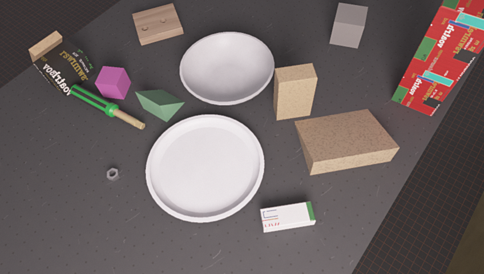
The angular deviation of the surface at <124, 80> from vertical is 0°.
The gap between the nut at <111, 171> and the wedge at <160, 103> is 86 mm.
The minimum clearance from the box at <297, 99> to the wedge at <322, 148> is 5 mm.
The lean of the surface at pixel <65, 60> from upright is 89°.
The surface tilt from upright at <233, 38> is 30°.
